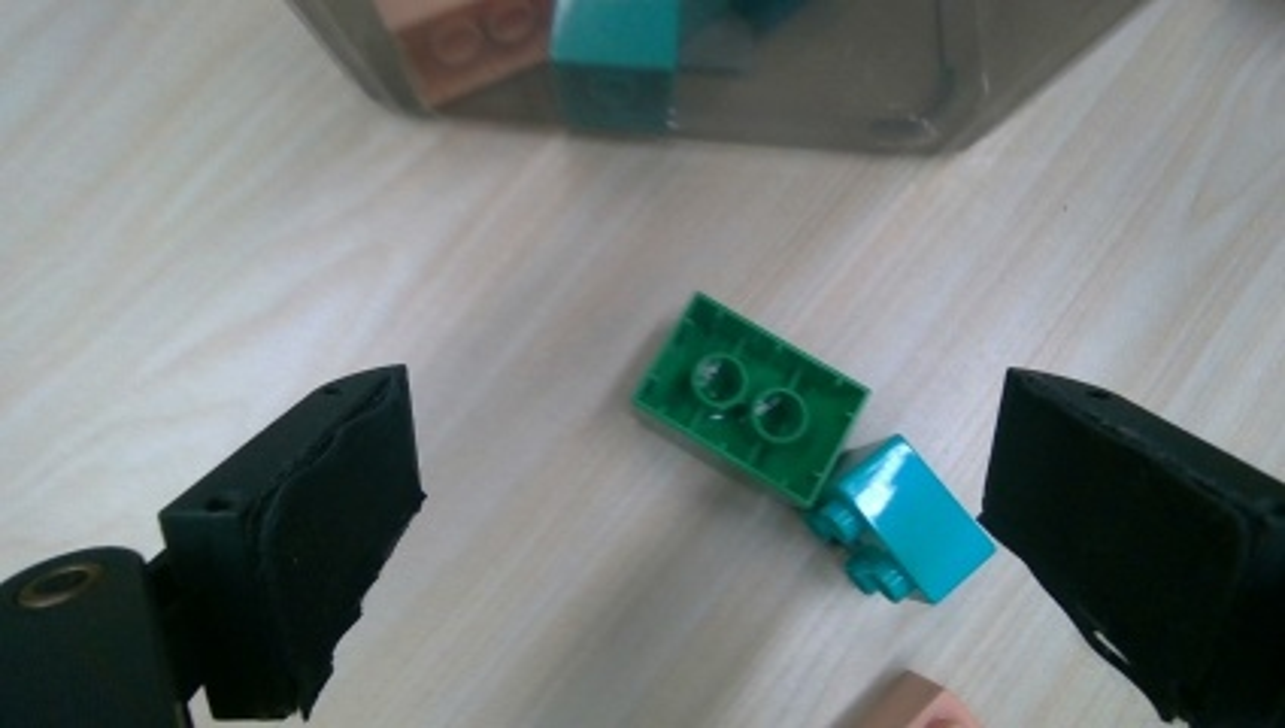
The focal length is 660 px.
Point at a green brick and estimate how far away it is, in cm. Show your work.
Pixel: (756, 401)
Edges: (663, 350), (839, 451)
Span in pixels = √((839 − 663)² + (451 − 350)²) = 203 px
Real span ≈ 4.8 cm
Depth = focal length × real span / span in pixels = 660 × 4.8 / 203 = 15.6 cm
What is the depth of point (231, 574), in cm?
6.1
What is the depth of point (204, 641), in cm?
6.2
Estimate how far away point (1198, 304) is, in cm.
18.8
